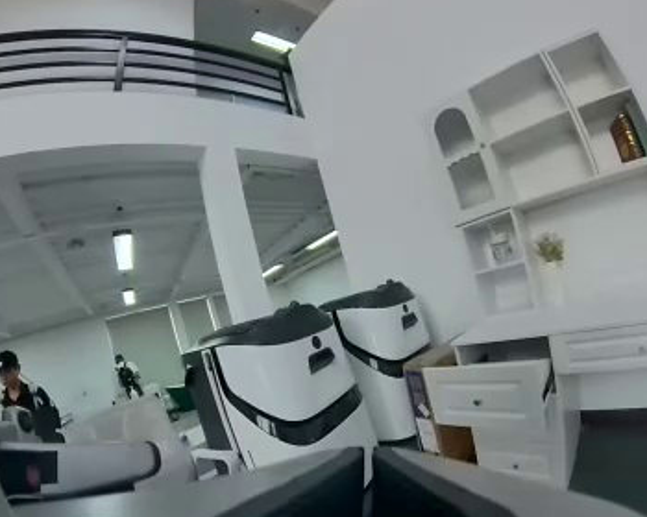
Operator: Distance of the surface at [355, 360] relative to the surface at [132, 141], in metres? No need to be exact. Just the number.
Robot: 2.0
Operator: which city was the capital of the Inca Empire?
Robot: It was Cusco, in what's now Peru.
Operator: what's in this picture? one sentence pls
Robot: A tilted wide-angle view of a bright white indoor space, with two bulky white-and-black machines, a white desk with drawers and shelves, and a railing up above.
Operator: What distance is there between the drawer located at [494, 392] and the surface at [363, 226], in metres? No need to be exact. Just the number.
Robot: 1.7
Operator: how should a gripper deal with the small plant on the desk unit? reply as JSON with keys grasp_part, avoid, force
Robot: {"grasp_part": "the white vase, around its body", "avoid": "the leaves and stems", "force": "gentle"}
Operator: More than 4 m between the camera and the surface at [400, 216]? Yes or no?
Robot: no
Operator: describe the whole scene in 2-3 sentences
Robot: The camera is tilted in a large white room, with dark gripper fingers at the bottom edge and two white machines with black trim in the middle. On the right is a white desk and shelf unit holding a few items, with a drawer pulled out. On the left, someone in a dark cap is in the background, under an upper level with a black railing.
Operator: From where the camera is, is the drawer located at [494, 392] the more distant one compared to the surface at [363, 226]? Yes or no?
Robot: no
